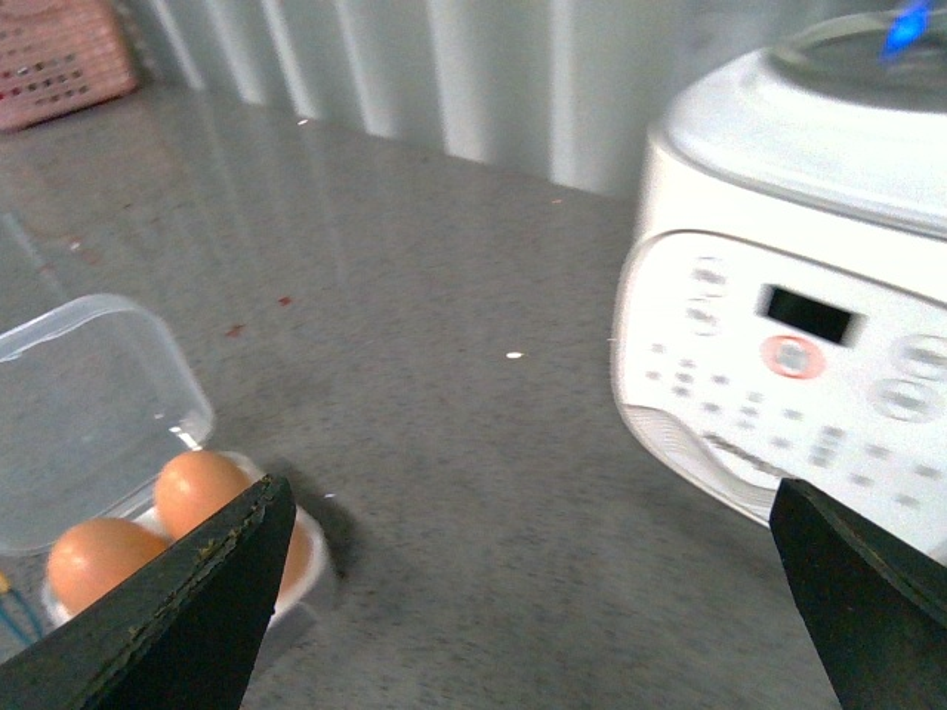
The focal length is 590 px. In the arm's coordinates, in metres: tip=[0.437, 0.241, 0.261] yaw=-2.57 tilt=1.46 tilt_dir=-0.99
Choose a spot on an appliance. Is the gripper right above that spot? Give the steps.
Appliance: at (780, 339)
Spot straight below the gripper: below the picture
Gap right in the picture ≈ 0.096 m
Gap up in the picture ≈ 0.107 m
Picture right, in the arm's axes = (cos(yaw), sin(yaw)) = (cos(-2.57), sin(-2.57)) = (-0.841, -0.541)
Picture up, in the arm's axes = (-sin(yaw), cos(yaw)) = (0.541, -0.841)
Move = gap right × picture right + gap up × picture up = 0.096 × (-0.841, -0.541) + 0.107 × (0.541, -0.841) = (-0.023, -0.142) m
Goal = tip + move = (0.437, 0.241) + (-0.023, -0.142) = (0.414, 0.099) m
Distance to move = √((-0.023)² + (-0.142)²) = 0.144 m
Lined up (within 0.02 m)? 0.144 ≥ 0.02, so no
